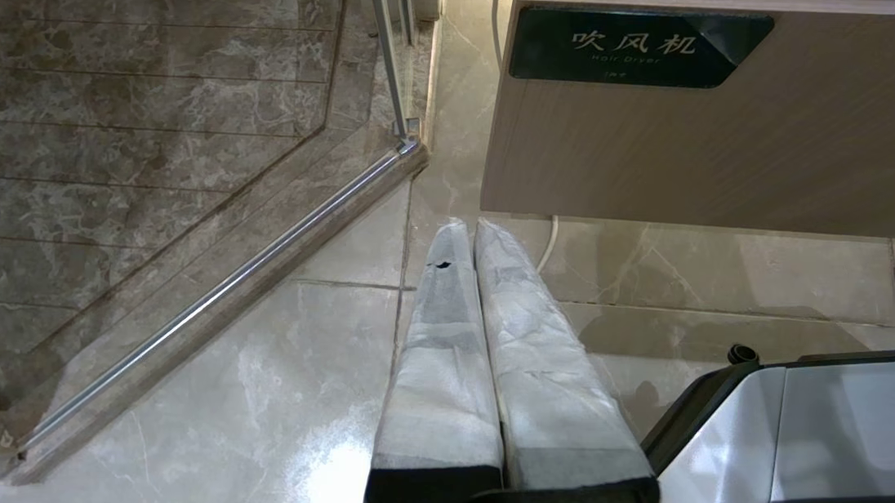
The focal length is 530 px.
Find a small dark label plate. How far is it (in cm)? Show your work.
Position in the image: (637, 46)
Edges: (513, 43), (750, 52)
Span in the image = sqrt((750 - 513)^2 + (52 - 43)^2) = 237 px
Real span ≈ 9.9 cm
Depth = focal length * real span / span in the image = 530 * 9.9 / 237 = 22.1 cm
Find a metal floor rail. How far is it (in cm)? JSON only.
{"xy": [246, 276], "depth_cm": 61.0}
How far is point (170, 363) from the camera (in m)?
0.606
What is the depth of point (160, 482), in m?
0.593
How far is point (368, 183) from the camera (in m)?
0.639
